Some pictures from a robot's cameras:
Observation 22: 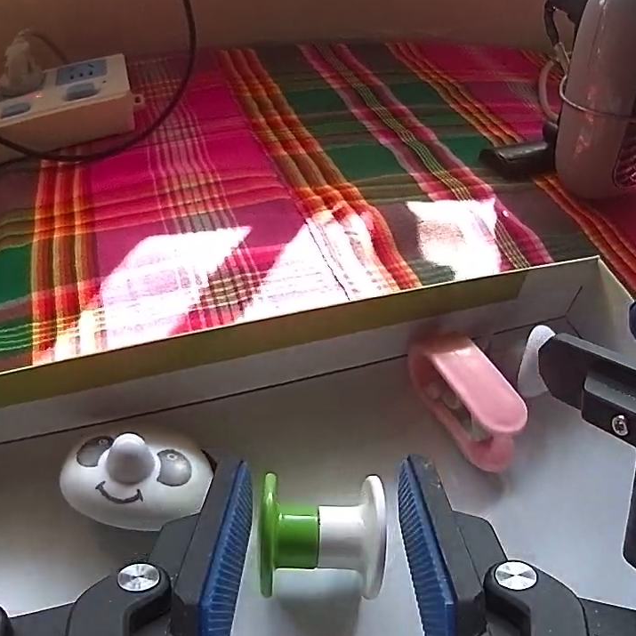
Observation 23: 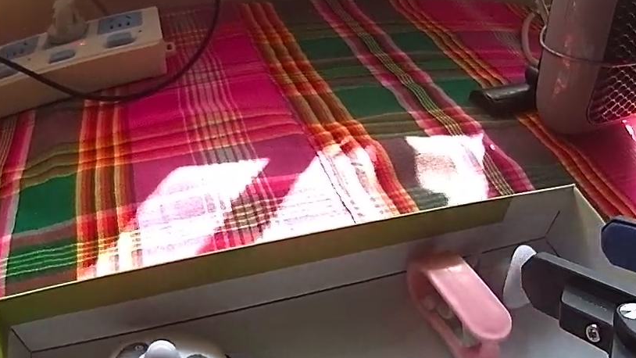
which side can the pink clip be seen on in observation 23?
Right
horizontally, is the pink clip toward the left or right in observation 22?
Right
